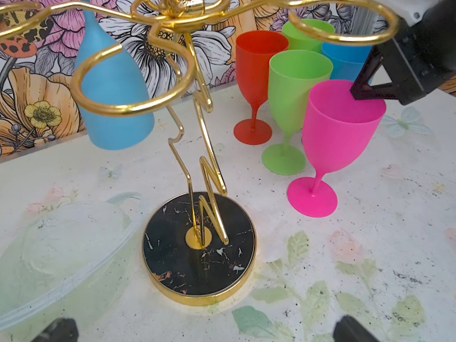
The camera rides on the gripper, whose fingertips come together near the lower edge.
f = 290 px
[request] What's the remaining forward stroke to the rack @ 200,252?
(a) 46 cm (b) 23 cm
[reply] (b) 23 cm
